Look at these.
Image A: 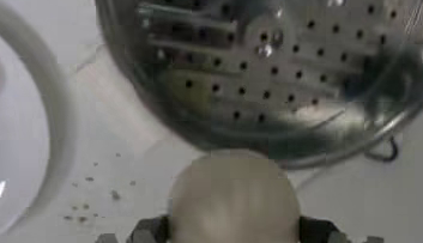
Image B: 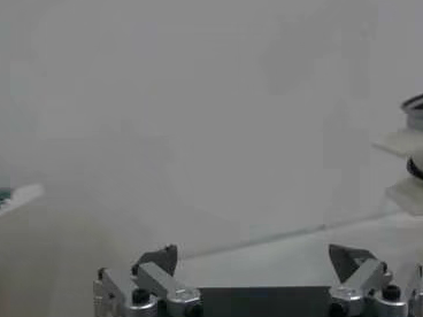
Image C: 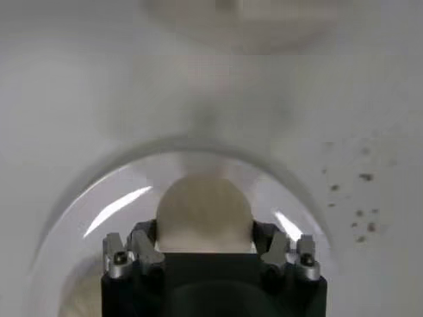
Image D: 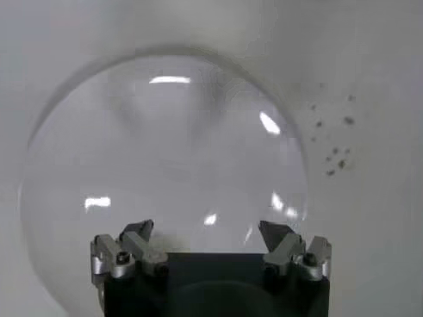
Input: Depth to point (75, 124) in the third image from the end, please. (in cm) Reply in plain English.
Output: Estimated at 72.1 cm.
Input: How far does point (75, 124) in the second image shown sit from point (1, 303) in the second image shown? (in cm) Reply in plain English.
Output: About 42.2 cm.
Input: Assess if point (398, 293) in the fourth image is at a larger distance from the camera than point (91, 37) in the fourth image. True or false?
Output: true
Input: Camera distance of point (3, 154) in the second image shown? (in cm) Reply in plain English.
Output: It's about 75.1 cm away.
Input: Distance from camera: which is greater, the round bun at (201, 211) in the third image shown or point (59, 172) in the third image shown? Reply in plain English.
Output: Point (59, 172) in the third image shown is further.
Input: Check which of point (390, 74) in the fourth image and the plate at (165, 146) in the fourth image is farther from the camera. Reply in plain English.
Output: Point (390, 74) in the fourth image is the more distant one.
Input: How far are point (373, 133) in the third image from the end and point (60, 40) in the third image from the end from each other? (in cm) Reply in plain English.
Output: roughly 58.5 cm
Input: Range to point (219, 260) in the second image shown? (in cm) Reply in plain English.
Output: About 67.0 cm.
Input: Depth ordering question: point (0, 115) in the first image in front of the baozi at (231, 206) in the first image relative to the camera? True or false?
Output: false
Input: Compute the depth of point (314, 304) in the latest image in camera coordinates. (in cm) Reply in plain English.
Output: It's about 13.4 cm away.
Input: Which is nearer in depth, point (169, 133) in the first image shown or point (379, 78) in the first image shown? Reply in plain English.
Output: point (169, 133) in the first image shown
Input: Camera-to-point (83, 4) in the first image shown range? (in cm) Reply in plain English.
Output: Roughly 45.4 cm from the viewpoint.
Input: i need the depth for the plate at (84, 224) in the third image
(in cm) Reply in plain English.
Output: Maybe 28.3 cm.
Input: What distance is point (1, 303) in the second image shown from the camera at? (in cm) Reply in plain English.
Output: Point (1, 303) in the second image shown sits about 81.0 cm away.
